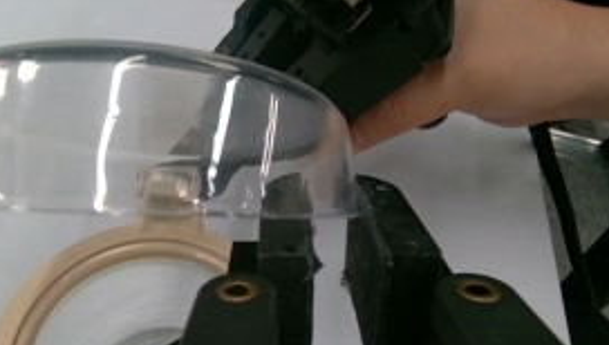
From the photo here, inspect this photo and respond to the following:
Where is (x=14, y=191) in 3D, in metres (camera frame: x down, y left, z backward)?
(0.003, 0.049, -0.079)

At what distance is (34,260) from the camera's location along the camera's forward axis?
215 mm

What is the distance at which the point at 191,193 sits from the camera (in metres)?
0.07

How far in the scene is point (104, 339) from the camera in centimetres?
20.3

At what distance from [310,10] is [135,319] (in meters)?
0.15

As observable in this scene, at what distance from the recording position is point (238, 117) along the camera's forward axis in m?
0.07

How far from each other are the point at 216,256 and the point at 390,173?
172 mm

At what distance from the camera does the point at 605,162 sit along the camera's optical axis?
4.667 feet

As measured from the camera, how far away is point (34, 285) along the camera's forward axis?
0.399 ft

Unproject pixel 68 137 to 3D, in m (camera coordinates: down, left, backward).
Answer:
(-0.005, 0.034, -0.069)

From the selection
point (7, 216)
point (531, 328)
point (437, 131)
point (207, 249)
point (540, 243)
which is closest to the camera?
point (531, 328)

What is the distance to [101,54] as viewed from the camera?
6.9cm

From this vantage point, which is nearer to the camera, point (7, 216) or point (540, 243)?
point (7, 216)

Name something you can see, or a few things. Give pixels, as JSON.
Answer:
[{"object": "clear lid", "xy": [128, 131]}]

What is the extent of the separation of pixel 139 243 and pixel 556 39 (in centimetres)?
17.0

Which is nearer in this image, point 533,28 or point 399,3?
point 399,3

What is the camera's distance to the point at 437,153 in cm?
31.0

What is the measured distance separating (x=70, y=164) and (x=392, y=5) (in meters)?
0.12
